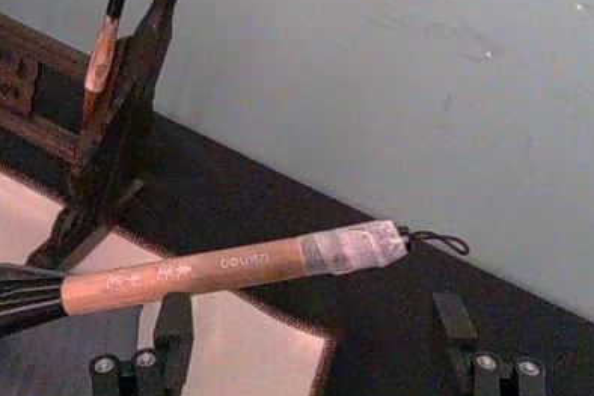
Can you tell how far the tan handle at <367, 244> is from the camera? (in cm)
18.9cm

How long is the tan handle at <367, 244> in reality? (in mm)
113mm

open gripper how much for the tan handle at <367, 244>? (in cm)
1.3cm

